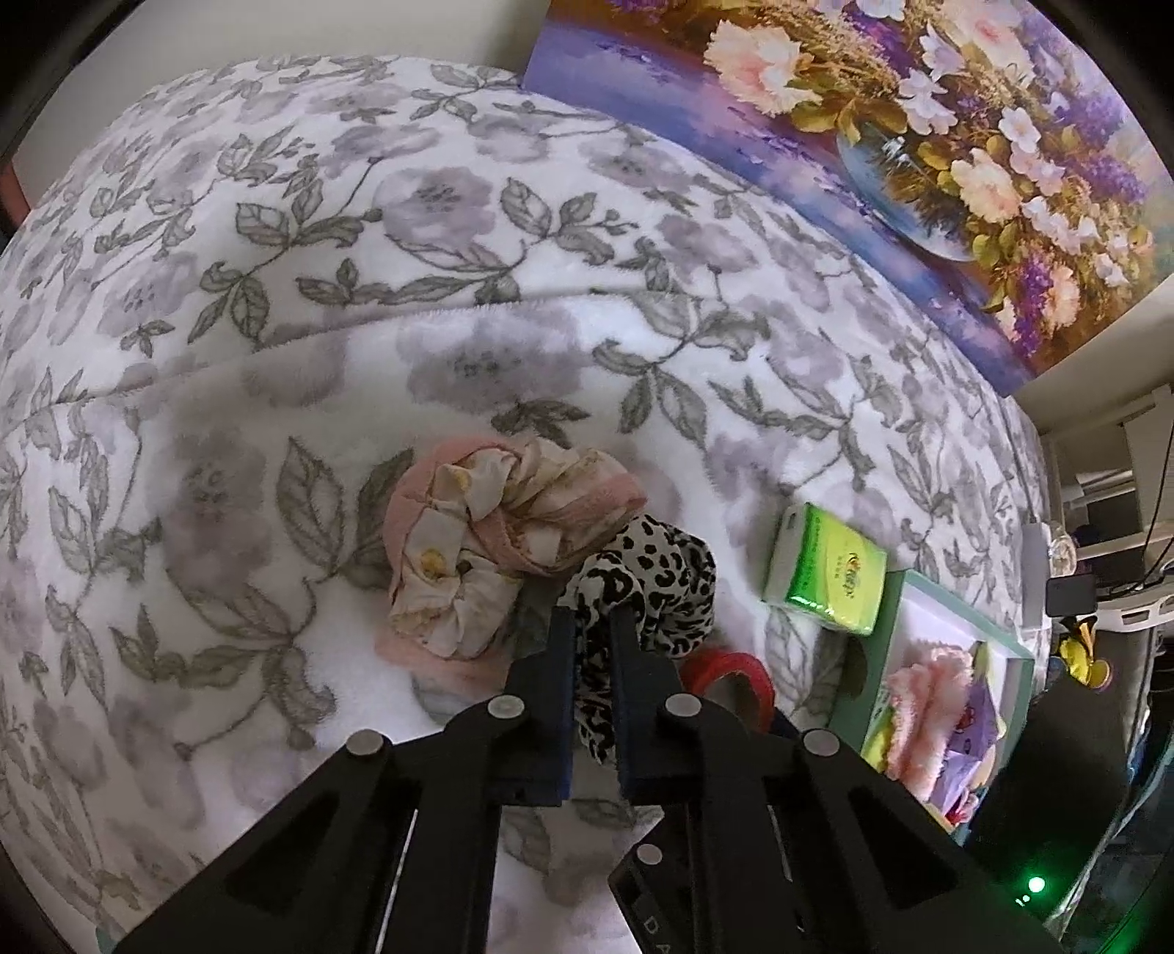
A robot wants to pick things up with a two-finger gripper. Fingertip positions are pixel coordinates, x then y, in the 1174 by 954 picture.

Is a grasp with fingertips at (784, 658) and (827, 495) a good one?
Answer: Yes

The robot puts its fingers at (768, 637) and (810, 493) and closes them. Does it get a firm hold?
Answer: Yes

